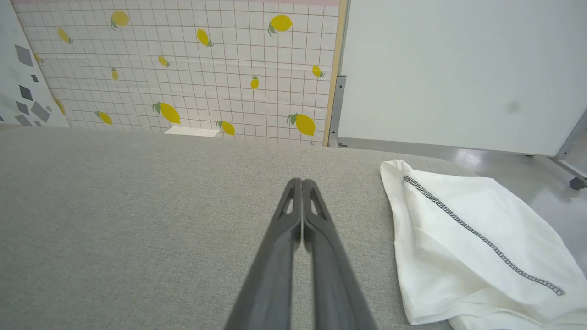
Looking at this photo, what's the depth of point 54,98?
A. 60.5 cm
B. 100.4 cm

B.

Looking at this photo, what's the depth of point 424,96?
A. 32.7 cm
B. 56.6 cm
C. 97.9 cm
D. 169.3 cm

C.

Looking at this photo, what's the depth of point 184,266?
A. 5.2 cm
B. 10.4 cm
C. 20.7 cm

C.

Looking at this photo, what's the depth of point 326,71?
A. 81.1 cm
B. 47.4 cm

A.

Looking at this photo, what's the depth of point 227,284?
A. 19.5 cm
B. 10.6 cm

A.

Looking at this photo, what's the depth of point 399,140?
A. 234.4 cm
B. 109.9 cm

B.

